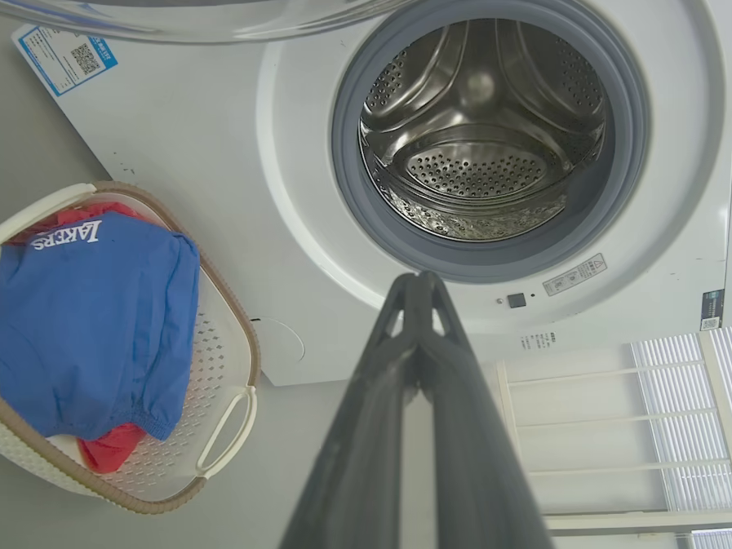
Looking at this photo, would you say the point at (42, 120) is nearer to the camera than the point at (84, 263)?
no

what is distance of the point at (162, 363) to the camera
Somewhere near 19.0 inches.

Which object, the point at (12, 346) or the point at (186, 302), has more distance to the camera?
The farther one is the point at (186, 302).

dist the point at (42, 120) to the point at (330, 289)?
approx 16.0 inches

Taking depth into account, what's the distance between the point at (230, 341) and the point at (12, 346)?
Somewhere around 8.8 inches.

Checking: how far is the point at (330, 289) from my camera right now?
I'd say 22.7 inches.

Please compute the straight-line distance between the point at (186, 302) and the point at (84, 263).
Just about 4.2 inches.

